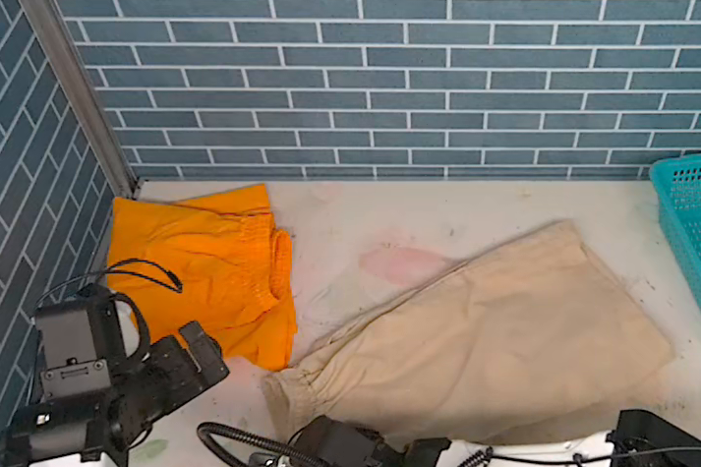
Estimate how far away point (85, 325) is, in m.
0.583
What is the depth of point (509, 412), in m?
0.923
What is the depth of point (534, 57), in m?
1.091
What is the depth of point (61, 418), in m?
0.528
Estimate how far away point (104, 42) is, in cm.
108.3
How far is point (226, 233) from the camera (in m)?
1.100
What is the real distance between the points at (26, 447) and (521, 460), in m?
0.369
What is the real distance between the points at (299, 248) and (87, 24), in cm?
45.1
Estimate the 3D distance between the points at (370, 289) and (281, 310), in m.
0.140
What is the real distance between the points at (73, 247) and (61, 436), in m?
0.703
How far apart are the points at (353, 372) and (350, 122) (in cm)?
44.9
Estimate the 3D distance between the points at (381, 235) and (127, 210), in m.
0.400
